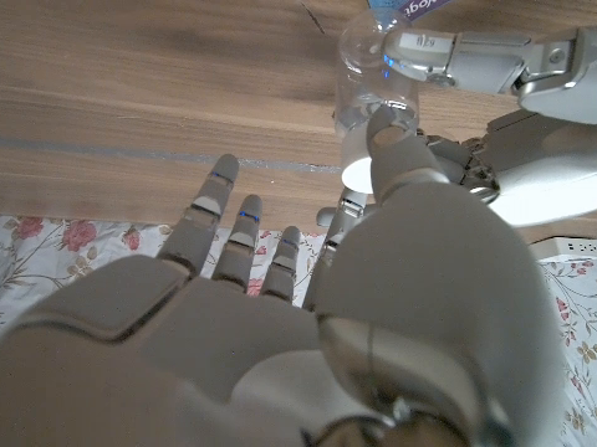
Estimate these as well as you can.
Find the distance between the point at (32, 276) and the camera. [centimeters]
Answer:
53 centimeters
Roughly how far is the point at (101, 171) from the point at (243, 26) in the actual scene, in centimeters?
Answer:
31 centimeters
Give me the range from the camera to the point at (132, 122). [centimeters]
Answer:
31 centimeters
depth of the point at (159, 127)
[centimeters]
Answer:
32 centimeters
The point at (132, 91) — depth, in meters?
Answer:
0.28 meters
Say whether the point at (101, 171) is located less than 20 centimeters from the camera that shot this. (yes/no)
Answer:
no
